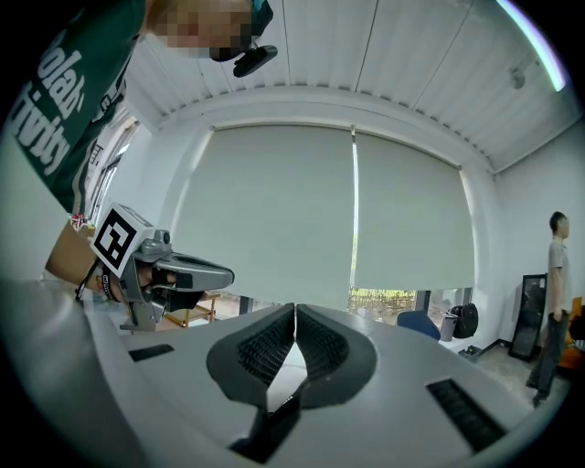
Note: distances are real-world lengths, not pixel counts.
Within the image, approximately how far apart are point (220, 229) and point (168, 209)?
62.2cm

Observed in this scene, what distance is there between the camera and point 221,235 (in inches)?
44.62

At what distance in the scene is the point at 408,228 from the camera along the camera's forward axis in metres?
1.069

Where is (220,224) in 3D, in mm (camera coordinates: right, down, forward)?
(-681, -91, 1152)

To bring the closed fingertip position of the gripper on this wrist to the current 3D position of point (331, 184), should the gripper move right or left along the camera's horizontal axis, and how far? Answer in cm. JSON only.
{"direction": "right", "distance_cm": 31.5}

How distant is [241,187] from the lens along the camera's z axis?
1.204 metres

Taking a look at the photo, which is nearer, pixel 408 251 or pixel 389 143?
pixel 408 251

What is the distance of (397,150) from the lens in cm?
122.4

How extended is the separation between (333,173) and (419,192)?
94.6 centimetres

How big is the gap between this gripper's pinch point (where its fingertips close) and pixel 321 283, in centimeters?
99.7

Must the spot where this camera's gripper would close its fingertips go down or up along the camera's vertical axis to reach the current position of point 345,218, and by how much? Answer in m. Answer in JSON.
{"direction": "up", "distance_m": 0.190}

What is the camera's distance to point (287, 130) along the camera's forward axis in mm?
1311

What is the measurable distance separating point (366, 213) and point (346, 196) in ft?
0.734

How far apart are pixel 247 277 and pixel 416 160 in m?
2.173

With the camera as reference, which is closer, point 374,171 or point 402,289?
point 402,289

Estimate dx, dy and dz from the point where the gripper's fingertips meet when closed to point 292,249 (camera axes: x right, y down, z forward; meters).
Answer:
(-0.022, 0.063, 0.978)

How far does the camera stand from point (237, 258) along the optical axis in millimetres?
1093

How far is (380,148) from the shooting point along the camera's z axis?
1.231 m

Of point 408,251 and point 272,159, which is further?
point 272,159

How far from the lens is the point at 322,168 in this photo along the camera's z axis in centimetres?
120.2

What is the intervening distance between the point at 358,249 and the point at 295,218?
56.9cm

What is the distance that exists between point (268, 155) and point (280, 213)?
634 millimetres

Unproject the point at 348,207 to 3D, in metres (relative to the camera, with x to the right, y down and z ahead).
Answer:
(0.443, -0.234, 1.125)

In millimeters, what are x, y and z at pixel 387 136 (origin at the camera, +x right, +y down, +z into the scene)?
(1043, -1130, 1230)

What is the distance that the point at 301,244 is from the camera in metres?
1.089
